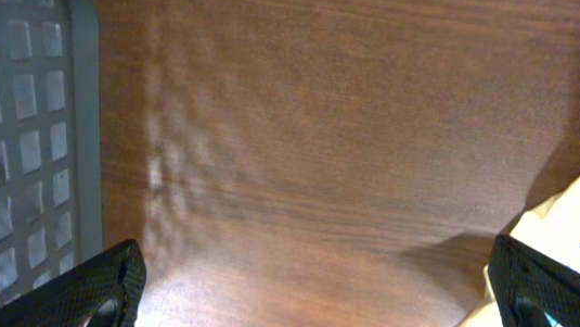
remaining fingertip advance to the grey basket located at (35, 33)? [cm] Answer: 15.0 cm
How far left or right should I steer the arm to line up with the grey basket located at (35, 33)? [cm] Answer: left by 17.6 cm
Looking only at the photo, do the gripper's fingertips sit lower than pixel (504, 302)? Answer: no
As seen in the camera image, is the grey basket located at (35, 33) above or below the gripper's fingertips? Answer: above
